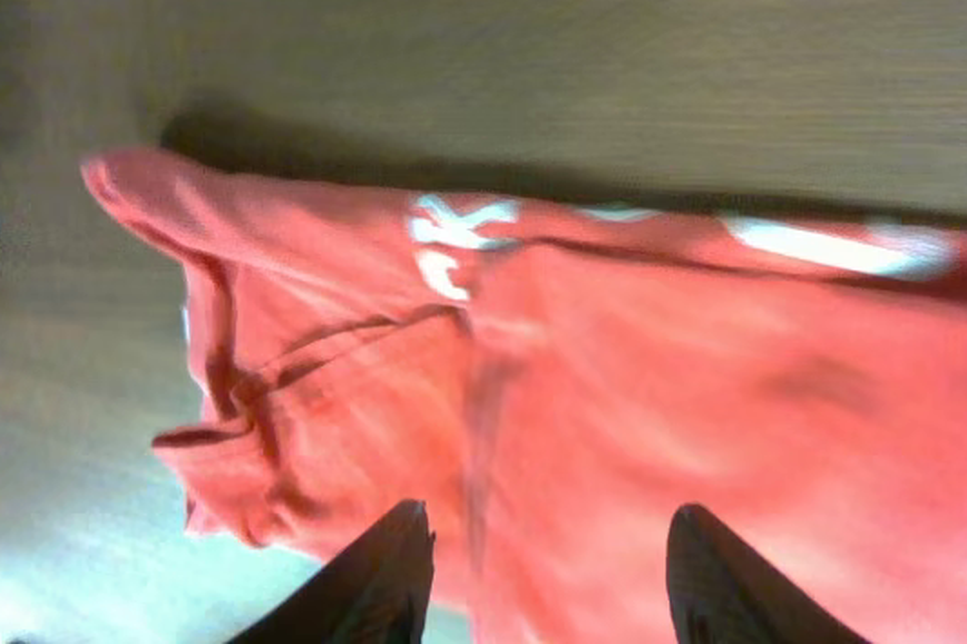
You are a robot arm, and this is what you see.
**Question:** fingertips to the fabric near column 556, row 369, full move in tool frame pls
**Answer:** right by 0.2 centimetres, then down by 3.0 centimetres, then forward by 10.6 centimetres

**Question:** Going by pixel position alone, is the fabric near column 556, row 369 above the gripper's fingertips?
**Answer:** yes

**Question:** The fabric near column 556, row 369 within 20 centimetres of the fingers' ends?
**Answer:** yes

